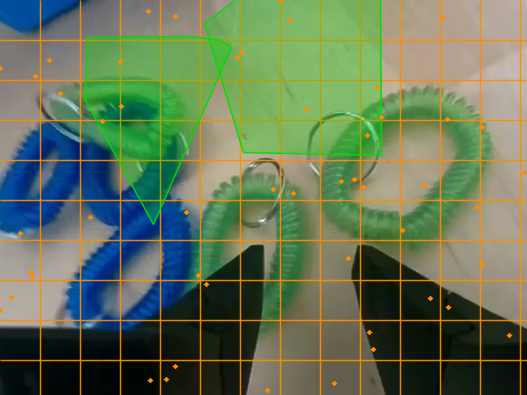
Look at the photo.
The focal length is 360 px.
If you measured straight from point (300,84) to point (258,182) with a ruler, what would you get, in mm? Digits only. 44
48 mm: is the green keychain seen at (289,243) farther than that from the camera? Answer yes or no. Yes.
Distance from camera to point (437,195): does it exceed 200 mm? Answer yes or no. No.
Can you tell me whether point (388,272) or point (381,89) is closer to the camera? point (388,272)
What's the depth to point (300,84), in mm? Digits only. 137
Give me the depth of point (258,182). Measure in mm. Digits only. 126
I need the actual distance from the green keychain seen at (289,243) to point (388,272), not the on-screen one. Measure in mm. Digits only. 39
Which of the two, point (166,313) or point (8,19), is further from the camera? point (8,19)
